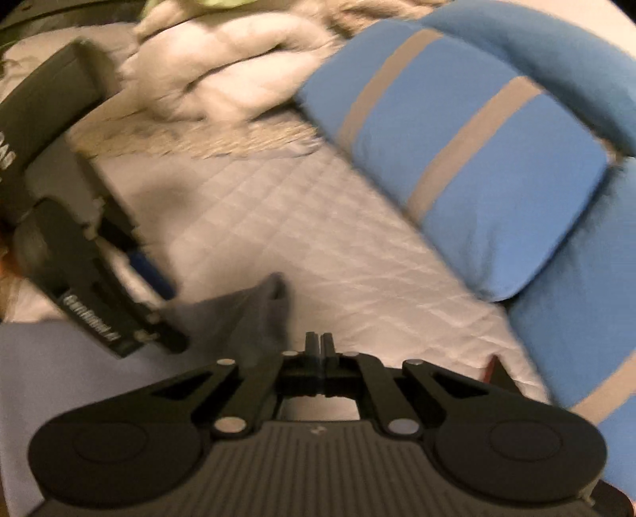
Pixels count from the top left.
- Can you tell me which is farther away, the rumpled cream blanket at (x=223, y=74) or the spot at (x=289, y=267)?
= rumpled cream blanket at (x=223, y=74)
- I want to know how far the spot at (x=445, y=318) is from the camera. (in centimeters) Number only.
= 31.3
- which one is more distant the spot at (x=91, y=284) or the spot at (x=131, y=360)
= spot at (x=131, y=360)
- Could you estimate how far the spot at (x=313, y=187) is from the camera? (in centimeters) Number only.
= 46.4
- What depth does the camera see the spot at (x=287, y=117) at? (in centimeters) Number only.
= 61.4
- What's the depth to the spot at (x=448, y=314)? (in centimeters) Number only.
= 32.1
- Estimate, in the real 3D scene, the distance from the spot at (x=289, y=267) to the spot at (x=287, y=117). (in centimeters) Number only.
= 46.0
